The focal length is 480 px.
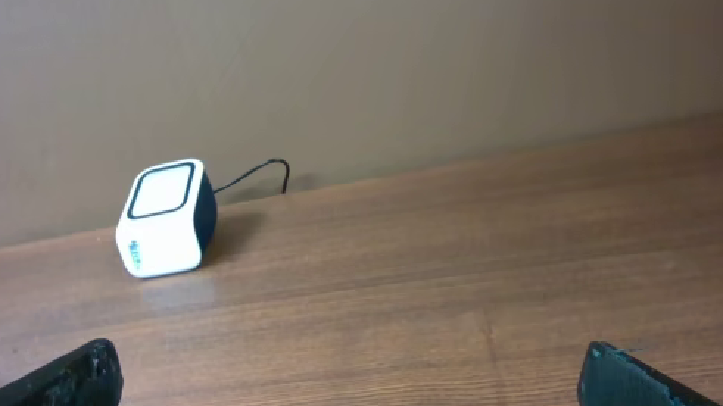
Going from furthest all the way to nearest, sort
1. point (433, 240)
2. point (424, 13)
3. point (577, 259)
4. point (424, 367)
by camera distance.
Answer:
point (424, 13)
point (433, 240)
point (577, 259)
point (424, 367)

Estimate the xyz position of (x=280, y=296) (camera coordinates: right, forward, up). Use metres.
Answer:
(-0.075, 0.443, -0.086)

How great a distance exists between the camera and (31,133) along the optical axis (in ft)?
2.08

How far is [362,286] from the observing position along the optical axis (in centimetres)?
43.1

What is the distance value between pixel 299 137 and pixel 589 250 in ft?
1.24

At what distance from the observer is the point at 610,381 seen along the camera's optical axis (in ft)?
0.28

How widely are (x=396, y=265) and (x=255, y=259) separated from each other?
0.525 feet

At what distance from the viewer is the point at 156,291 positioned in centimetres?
49.6

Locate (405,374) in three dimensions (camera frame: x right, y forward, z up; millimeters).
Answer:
(30, 332, -118)

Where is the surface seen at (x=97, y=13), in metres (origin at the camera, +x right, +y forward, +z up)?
(-0.320, 0.562, 0.230)

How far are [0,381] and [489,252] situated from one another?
1.474 ft

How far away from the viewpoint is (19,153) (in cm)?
64.8

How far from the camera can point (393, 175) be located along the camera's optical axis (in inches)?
24.80

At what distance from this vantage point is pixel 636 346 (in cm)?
31.4

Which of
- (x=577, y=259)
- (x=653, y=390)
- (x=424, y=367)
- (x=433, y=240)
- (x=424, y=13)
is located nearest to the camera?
(x=653, y=390)

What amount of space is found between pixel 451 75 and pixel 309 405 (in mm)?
425

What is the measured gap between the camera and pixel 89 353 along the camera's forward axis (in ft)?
0.28

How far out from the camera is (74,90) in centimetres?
60.6

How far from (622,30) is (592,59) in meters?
0.04

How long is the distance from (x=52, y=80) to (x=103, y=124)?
0.266 ft

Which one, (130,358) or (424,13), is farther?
(424,13)

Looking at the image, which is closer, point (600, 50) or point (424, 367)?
point (424, 367)
